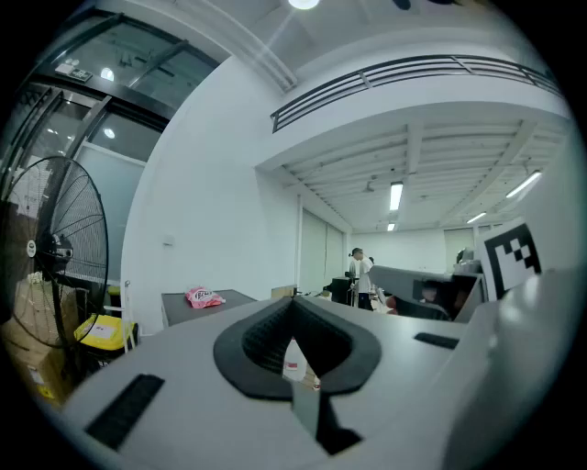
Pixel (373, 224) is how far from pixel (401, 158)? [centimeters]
348.4
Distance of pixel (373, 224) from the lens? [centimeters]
467.3
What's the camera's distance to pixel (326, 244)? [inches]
156.1
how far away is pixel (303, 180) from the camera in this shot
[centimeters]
242.6
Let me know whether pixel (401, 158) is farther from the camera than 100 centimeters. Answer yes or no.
yes
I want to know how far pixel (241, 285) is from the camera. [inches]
60.1
